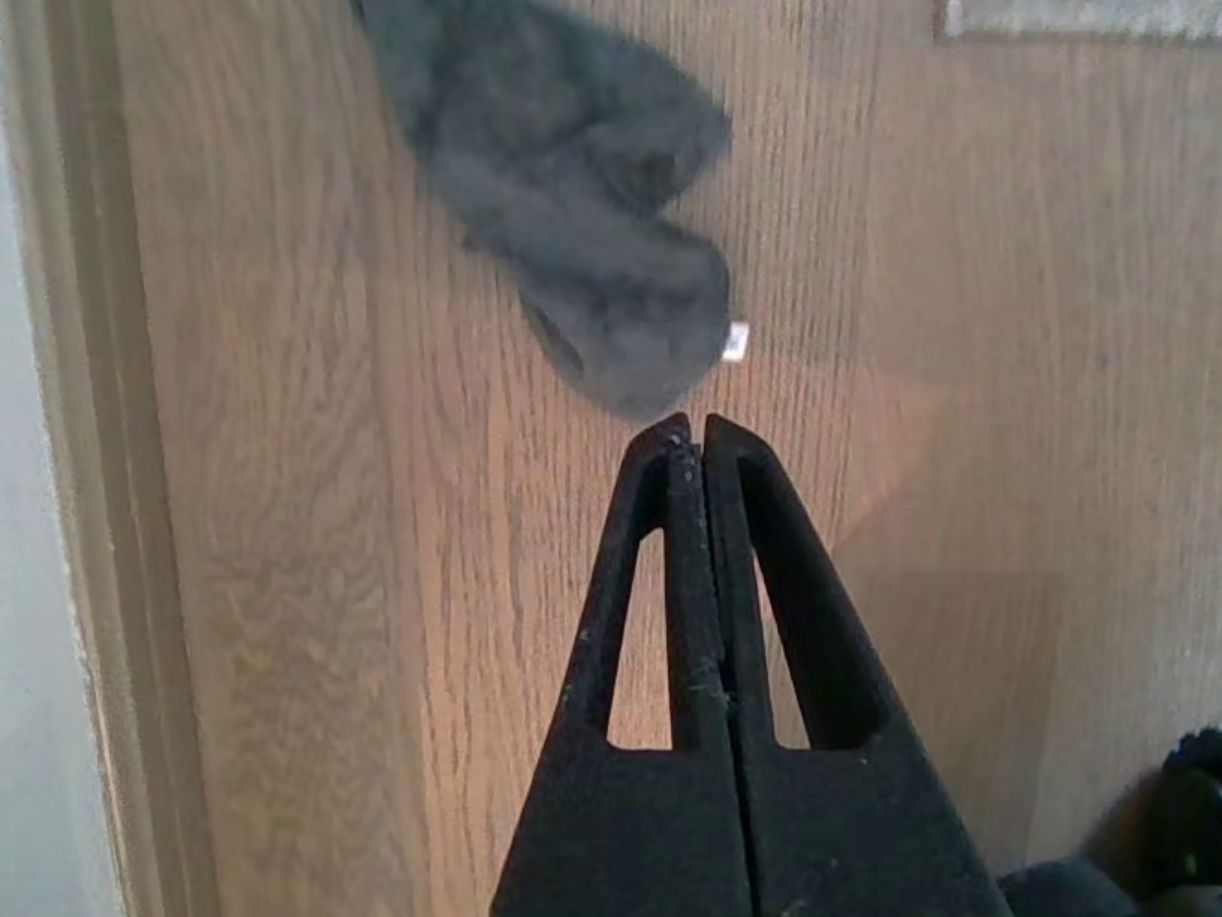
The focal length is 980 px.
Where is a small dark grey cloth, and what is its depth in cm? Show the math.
Position in the image: (562, 129)
Edge pixels: (462, 221), (680, 70)
Span in the image = √((680 - 462)² + (221 - 70)²) = 265 px
Real span ≈ 12.8 cm
Depth = focal length · real span / span in the image = 980 · 12.8 / 265 = 47.3 cm
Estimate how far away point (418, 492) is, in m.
0.528
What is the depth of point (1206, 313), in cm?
49.7
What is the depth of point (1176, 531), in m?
0.530
